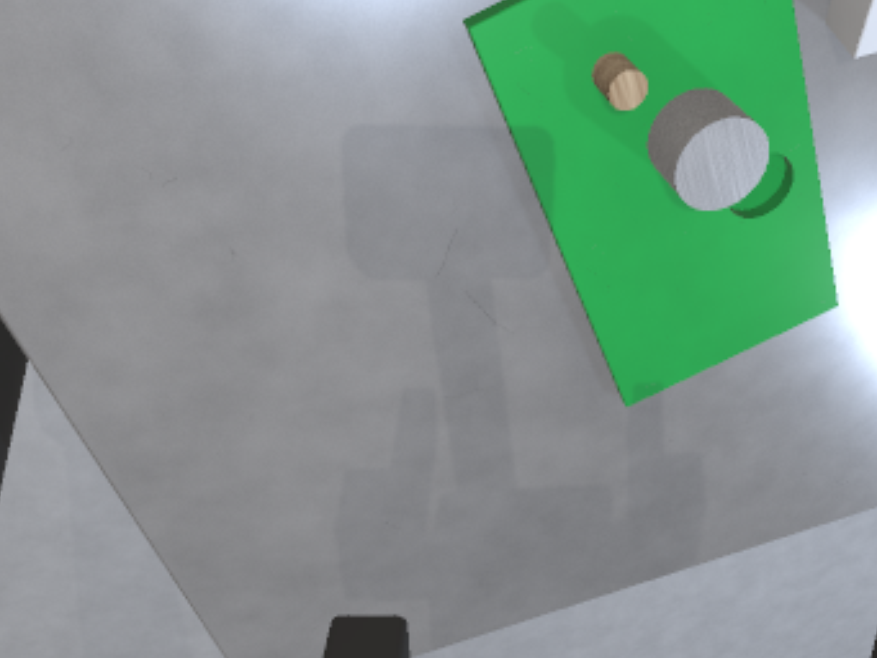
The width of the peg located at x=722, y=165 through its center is 1.5 inches.
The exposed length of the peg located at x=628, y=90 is 0.7 inches.
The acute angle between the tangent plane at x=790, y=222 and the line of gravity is 90 degrees.
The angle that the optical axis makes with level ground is 52 degrees.
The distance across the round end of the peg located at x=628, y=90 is 0.6 inches.
